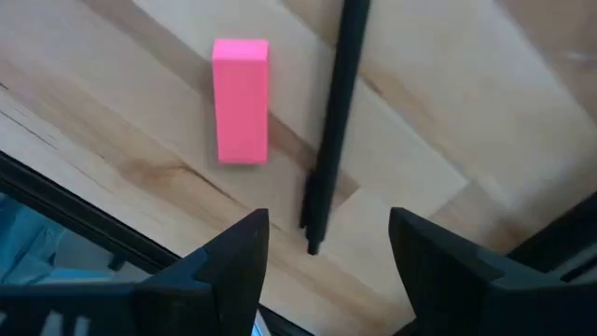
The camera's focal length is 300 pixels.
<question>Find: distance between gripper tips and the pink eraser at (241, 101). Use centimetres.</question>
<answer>6.1 centimetres.</answer>
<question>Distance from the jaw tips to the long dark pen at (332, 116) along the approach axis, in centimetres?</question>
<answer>3.2 centimetres.</answer>
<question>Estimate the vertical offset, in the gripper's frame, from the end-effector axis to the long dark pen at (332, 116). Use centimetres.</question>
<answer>Up by 3.1 centimetres.</answer>
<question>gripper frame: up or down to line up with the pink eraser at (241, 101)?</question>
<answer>Up.</answer>
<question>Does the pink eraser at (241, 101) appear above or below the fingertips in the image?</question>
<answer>Above.</answer>
